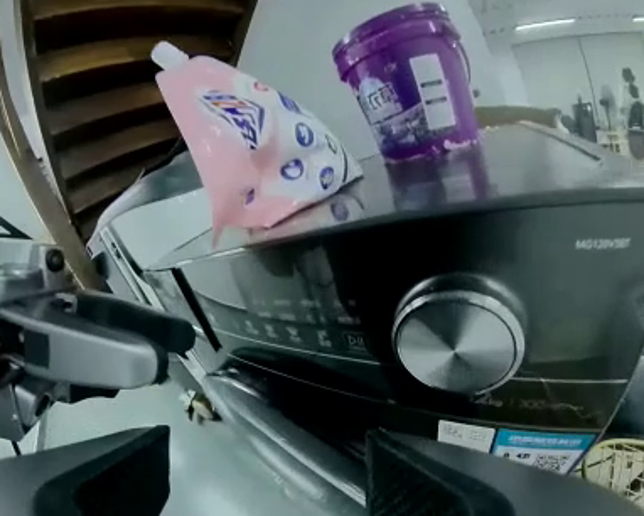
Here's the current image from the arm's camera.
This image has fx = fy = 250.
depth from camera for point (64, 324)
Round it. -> Around 8 cm.
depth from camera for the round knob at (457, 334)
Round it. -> Around 11 cm.
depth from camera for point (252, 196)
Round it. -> Around 20 cm.
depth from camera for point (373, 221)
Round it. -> Around 13 cm.
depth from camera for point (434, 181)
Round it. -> Around 17 cm.
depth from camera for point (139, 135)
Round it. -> Around 128 cm.
